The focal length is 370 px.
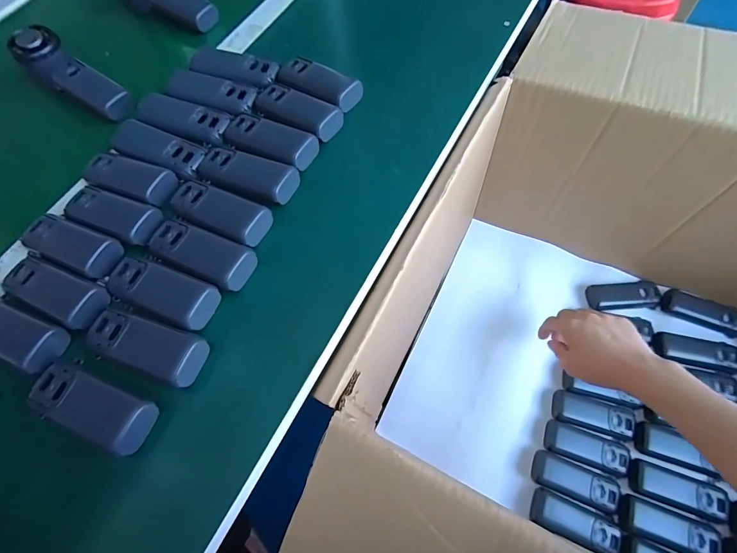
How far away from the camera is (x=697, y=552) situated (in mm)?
426

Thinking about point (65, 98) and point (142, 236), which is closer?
point (142, 236)

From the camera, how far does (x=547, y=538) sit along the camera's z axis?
237 mm

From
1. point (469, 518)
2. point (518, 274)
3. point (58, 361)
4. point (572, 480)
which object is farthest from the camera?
point (518, 274)

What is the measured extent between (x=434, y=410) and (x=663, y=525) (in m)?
0.291

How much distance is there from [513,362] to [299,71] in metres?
0.482

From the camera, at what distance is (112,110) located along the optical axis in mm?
417

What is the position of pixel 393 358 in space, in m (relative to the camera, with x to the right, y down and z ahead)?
(0.039, 0.125, 0.562)

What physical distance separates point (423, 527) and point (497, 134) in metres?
0.438

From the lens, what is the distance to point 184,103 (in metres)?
0.406

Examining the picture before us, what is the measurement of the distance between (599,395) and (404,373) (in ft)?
0.889

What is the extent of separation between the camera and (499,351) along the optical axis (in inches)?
21.84

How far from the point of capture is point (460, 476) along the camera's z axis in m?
0.493

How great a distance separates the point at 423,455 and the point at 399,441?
1.44 inches

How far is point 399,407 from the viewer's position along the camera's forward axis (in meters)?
0.537

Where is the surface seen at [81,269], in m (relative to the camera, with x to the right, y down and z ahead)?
(-0.254, -0.006, 0.326)

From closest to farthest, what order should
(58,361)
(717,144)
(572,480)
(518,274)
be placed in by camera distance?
(58,361) → (717,144) → (572,480) → (518,274)

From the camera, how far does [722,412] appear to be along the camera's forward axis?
307mm

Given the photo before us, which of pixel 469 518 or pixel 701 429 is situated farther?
pixel 701 429

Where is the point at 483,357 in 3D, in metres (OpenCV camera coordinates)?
(0.173, 0.121, 0.553)

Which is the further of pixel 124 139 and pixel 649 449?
pixel 649 449

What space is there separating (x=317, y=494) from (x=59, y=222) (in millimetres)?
346

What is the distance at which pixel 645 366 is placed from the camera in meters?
0.370
